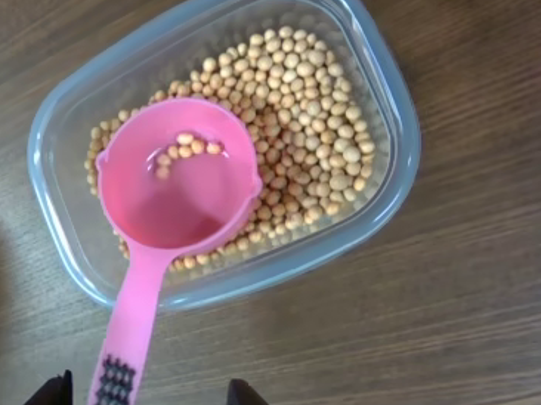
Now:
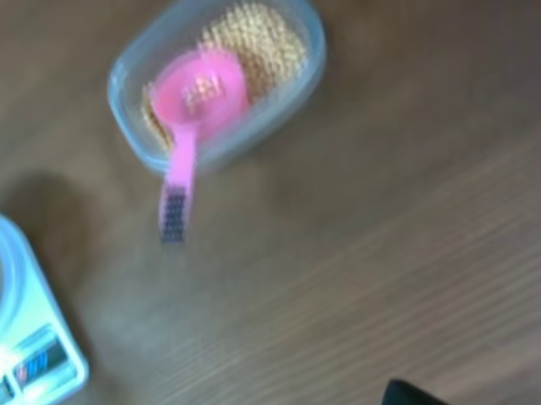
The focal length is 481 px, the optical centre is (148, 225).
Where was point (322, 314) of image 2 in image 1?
out of view
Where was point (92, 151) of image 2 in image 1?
[12, 177]
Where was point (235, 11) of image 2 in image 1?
[267, 35]
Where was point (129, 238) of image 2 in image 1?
[54, 320]
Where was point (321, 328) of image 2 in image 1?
out of view
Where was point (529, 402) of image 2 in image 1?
out of view
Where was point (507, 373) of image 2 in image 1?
out of view
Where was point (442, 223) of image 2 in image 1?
out of view
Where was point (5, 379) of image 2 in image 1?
out of view
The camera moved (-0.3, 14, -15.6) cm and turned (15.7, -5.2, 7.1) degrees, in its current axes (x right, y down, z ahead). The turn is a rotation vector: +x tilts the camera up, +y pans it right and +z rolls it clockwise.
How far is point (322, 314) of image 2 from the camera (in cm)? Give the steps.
Match in image 1: out of view, so can't triangulate
Estimated depth: about 36.6 cm
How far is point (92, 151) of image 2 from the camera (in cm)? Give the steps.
Match in image 1: (12, 177)
Lens distortion: small
With the camera's turn undone = (12, 177) rotated by (-15.7, 5.2, -7.1) degrees = (60, 324)
Shift in y = 324 - 151 = 173 px
Pixels from centre = 324 - 225 = 99 px
Depth = (focal length * move down - pixels from centre * move ahead) / shift = (481 * 14 - 99 * (-15.6)) / 173 = (6734 - (-1544.4)) / 173 = 8278.4 / 173 = 47.9 cm
